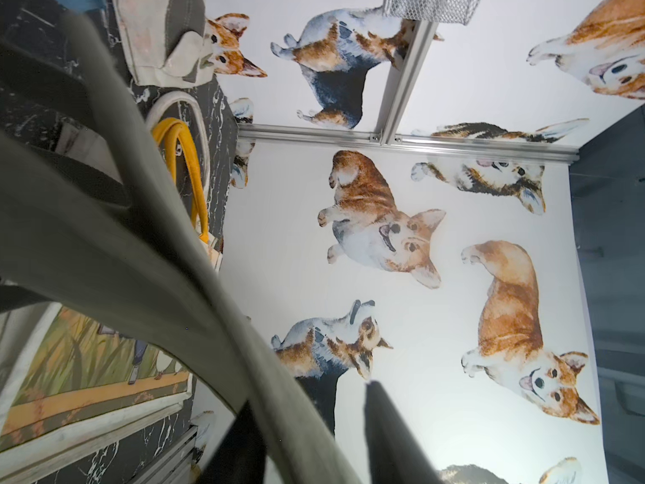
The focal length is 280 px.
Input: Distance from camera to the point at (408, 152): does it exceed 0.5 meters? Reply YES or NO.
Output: YES
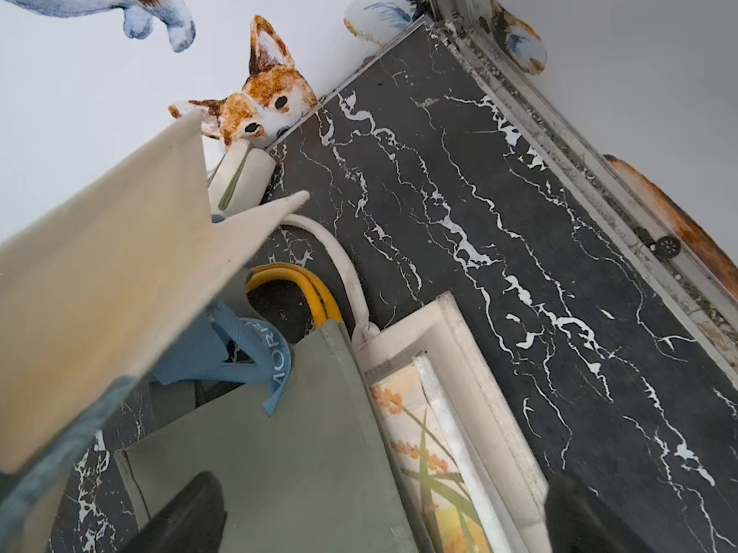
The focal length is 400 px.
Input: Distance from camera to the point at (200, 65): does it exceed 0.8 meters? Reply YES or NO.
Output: NO
